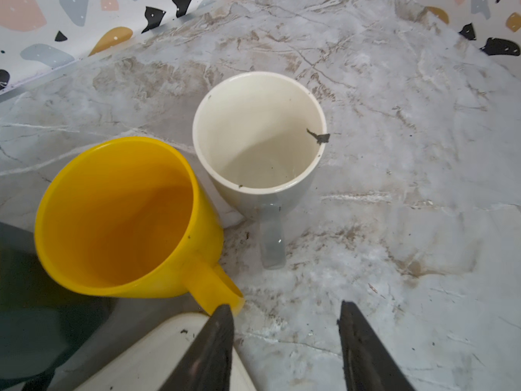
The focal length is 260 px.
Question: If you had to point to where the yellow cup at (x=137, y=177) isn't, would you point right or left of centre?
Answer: right

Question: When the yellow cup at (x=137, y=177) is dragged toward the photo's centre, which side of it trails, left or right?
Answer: left

